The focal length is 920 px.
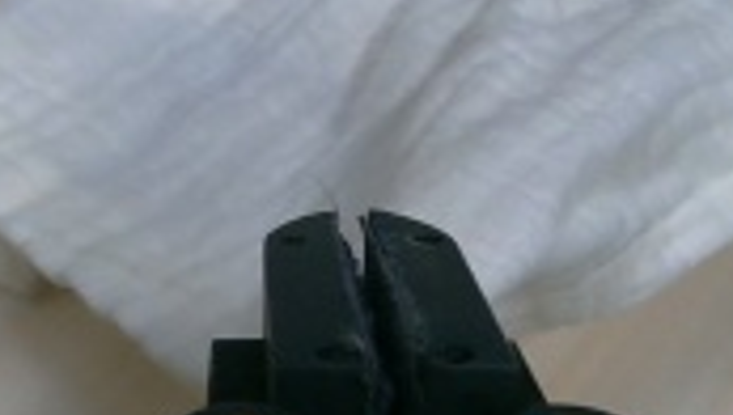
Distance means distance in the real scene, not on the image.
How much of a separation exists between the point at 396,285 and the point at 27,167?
125mm

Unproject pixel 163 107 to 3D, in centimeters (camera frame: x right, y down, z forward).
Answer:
(-4.6, -2.2, 20.6)

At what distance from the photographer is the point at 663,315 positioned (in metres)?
0.21

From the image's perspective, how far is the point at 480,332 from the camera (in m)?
0.09

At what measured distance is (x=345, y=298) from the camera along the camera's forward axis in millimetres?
92

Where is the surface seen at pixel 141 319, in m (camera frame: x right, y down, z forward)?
(-0.043, 0.022, 0.173)

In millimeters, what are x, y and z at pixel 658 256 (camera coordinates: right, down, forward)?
(52, 9, 171)

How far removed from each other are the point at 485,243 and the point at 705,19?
8.2 cm

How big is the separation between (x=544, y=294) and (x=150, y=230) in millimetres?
79

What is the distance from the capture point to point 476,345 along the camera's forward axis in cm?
8.3

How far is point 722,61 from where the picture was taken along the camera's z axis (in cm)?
20.3

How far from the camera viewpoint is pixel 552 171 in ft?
0.59

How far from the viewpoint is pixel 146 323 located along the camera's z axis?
0.566ft

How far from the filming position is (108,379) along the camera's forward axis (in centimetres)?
17.9

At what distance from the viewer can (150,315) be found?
173mm

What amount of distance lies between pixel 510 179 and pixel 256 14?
0.266 feet
